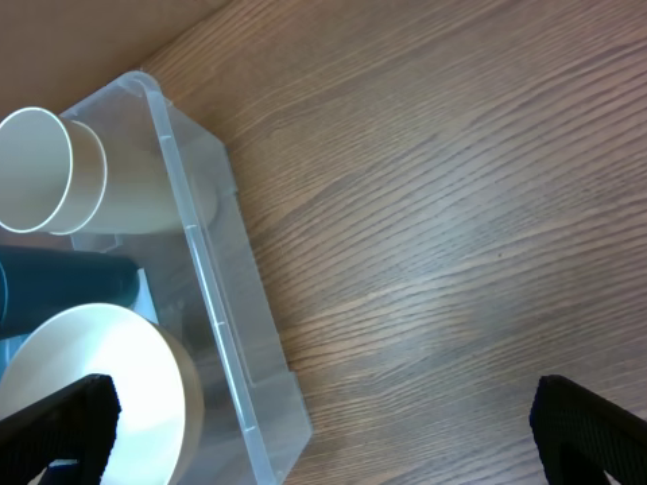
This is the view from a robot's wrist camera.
side-to-side offset of the white bowl at column 96, row 338 from fingertips
Answer in centimetres. left by 18.4 cm
hmm, the container at column 197, row 263... left of my hand or right? left
After a 10 cm push forward along its pointing axis, is the end effector still shy of the container at column 197, row 263? yes
Please tell me the depth of the white bowl at column 96, row 338 as seen from the camera. Answer in centimetres. 35.7 cm
